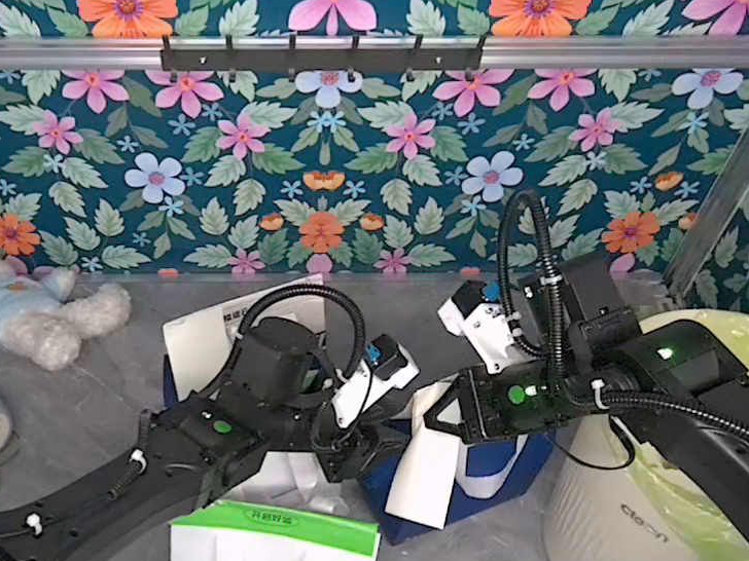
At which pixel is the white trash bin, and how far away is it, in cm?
(612, 529), 71.0 cm
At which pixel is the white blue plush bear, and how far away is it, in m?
(36, 318), 1.041 m
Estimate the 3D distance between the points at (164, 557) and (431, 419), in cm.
29.1
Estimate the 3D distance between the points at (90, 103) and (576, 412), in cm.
75.3
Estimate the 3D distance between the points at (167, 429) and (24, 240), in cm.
72.0
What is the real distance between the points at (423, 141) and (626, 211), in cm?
35.3
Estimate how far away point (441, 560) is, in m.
0.930
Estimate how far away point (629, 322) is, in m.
0.580
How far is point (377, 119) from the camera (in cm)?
104.6
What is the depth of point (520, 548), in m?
0.937
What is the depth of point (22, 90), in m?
1.007
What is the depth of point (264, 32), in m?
0.947
